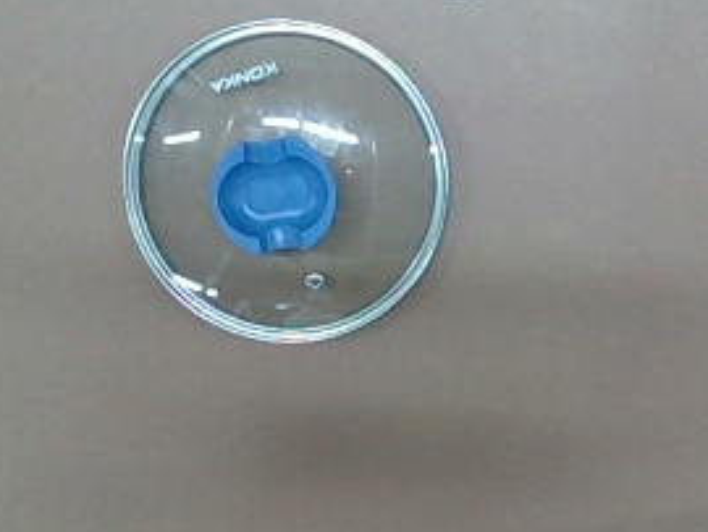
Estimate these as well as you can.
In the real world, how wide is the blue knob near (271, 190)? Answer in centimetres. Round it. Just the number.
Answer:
6
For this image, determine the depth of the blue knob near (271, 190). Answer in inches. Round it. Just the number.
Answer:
19
